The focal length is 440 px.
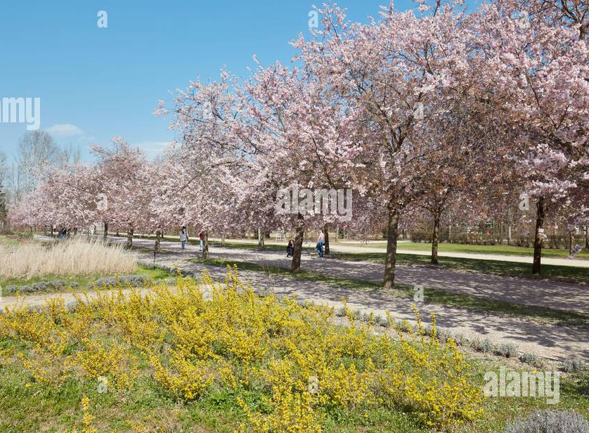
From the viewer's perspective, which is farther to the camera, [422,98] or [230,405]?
[422,98]

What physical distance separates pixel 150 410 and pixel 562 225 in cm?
1354

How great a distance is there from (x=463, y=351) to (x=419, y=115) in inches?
321

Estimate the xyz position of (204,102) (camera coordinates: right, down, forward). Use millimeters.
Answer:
(-3697, -4705, 18467)

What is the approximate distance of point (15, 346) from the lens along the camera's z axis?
330 inches

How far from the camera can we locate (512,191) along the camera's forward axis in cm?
1183

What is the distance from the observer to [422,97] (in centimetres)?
1375

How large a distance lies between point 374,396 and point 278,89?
42.0ft

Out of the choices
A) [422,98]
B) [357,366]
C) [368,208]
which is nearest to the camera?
[357,366]

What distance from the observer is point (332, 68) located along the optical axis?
1475cm

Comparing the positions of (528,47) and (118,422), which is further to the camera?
(528,47)

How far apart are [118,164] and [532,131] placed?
98.9ft

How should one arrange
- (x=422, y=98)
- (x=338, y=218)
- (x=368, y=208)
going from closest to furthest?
(x=422, y=98) < (x=338, y=218) < (x=368, y=208)

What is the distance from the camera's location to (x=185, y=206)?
1982 centimetres

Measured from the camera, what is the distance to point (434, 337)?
23.9ft

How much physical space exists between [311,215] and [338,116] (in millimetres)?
4043

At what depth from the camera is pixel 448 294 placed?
15.3 meters

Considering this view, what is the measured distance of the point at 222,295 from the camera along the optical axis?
10.4 metres

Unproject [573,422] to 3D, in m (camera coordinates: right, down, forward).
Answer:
(2.91, 2.14, 4.31)

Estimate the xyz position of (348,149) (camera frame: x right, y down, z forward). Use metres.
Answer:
(1.65, -2.01, 13.20)

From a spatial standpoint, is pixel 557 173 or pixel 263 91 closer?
pixel 557 173

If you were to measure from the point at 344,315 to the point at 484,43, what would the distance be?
859 cm

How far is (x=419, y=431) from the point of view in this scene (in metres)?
5.05
